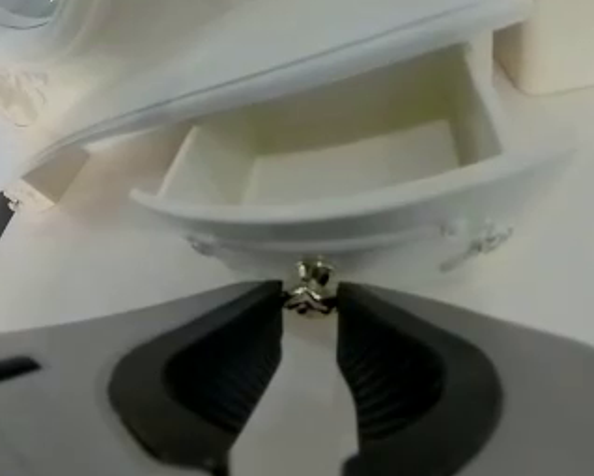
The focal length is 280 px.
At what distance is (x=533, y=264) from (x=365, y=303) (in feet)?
0.28

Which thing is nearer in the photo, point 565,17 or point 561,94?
point 565,17

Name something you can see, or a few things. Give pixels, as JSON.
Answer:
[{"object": "open drawer", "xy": [331, 163]}]

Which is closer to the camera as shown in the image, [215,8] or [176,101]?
[176,101]

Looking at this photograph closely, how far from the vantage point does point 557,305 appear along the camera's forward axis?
0.321 feet

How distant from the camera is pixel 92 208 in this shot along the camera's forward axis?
0.32m

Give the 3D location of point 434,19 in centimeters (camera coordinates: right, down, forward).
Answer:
(4.8, -7.2, 7.0)

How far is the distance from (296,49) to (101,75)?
0.30 metres

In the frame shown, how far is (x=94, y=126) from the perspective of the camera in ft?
0.57

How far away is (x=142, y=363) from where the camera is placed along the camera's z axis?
0.06 meters

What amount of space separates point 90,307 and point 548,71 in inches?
15.61

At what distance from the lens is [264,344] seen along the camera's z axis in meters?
0.11

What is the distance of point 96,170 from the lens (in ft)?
1.22

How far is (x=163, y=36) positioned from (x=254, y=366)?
10.95 inches

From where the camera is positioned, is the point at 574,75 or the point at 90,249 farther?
the point at 90,249

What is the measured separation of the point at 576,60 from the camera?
0.318 ft

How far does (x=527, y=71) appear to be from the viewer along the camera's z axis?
11.5cm

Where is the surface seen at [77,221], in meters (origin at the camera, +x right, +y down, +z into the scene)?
(-0.283, -0.005, 0.326)
